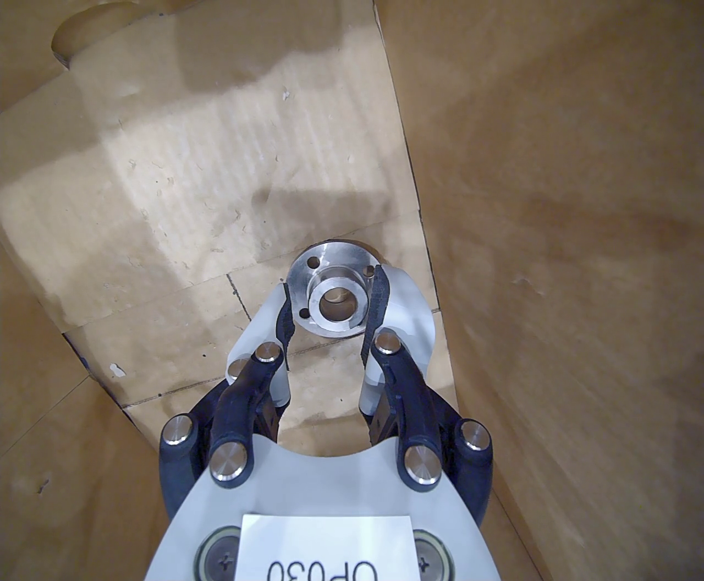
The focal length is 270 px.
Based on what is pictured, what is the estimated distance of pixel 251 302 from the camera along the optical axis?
0.56 m

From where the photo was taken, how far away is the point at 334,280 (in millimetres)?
480

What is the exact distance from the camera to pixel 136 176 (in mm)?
451
